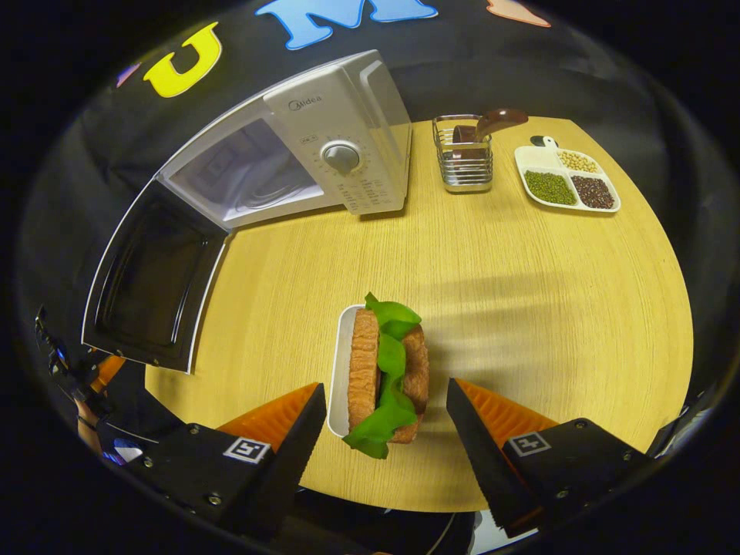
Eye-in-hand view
Find how much deeper point (416, 112) is than point (316, 142) in this image. I need it in mm. Use a full sentence.
The camera's distance to point (416, 112) is greater than its distance to point (316, 142) by 193 mm.
From the camera's point of view, which is nearer: point (533, 391) or point (364, 327)? Use a full sentence.
Measured from the camera, the closer of point (533, 391) and point (364, 327) is point (364, 327).
Quick one: depth of point (271, 358) in mm? Use a full sentence.
The photo places point (271, 358) at a depth of 298 mm.
Say how far point (316, 142) is from point (340, 105). I need it in mm. Use a full sentence.
Going straight from point (316, 142) to point (340, 105) covers 57 mm.
How far do you reckon point (424, 290) is from point (364, 327) in mm? Use a full sentence.
distance from point (424, 290) to point (364, 327) is roughly 144 mm
Point (340, 105) is how far from the camera in mm? Use a full sentence.
Along the camera's viewing axis, point (340, 105) is 164 mm out.
Compute the norm of the vector from point (271, 358) to point (416, 112). I need it in mm. Use a full sentence.
Measured point to point, point (271, 358) and point (416, 112) are 575 mm apart.
